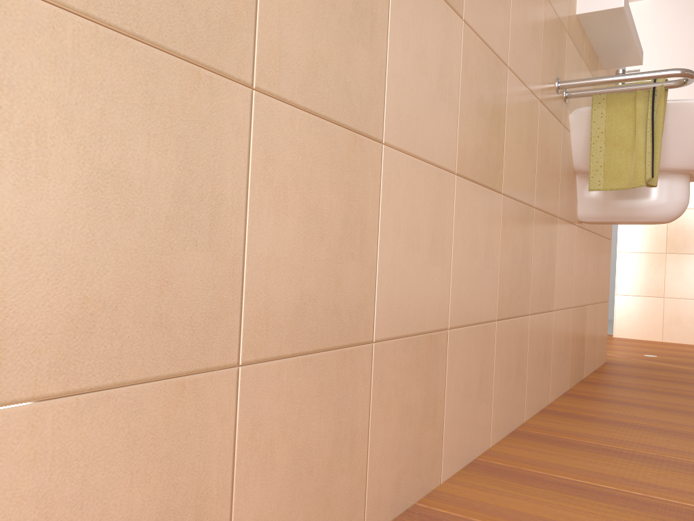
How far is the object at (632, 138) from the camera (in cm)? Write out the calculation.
Edge pixels: (627, 92), (627, 189)
Real size: about 26.6 cm
Apparent size = 189 - 92 = 97 px
Focal length: about 600 px
Distance = focal length * real size / apparent size = 600 * 26.6 / 97 = 164.5 cm
